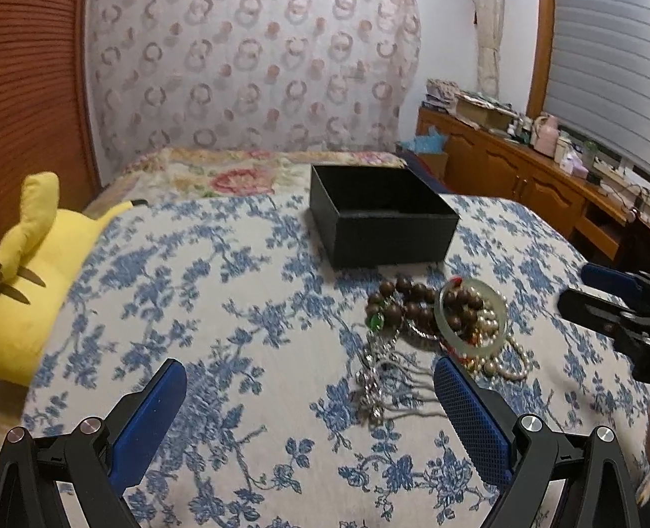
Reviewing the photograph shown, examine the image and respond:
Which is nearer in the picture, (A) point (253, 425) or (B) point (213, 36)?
(A) point (253, 425)

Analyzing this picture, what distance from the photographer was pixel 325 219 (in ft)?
1.000

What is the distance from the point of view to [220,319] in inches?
8.99

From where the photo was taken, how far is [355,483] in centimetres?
14.1

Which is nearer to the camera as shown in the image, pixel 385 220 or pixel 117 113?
pixel 385 220

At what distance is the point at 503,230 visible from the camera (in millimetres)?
400

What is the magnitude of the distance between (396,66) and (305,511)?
240.1 centimetres

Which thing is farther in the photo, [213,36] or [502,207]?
[213,36]

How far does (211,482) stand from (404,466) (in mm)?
112

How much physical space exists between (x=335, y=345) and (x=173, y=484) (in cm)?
14.8

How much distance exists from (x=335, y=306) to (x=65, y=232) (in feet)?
1.818

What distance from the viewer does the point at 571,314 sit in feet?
0.449

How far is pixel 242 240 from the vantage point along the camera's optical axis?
31.6 cm

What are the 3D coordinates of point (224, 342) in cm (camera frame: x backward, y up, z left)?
(-21.2, -5.8, 7.3)

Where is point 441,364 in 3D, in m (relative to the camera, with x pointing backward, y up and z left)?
(-0.107, -0.038, -0.044)

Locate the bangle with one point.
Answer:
(473, 315)

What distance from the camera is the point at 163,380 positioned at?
87mm

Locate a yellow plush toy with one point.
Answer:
[26, 273]

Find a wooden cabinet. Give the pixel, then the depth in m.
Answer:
(536, 182), 1.246 m

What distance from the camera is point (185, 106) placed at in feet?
5.668
